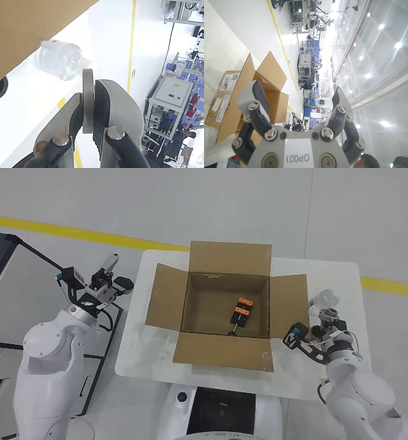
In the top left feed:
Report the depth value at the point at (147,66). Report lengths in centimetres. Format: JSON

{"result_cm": 368.1}

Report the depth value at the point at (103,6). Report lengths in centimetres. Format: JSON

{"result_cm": 170.6}

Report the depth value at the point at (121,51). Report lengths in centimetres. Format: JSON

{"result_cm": 240.8}

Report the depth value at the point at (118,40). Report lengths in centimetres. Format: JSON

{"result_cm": 221.5}

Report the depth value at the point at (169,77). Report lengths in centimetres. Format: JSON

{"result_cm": 472.7}

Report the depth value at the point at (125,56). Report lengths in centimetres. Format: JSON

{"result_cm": 256.5}

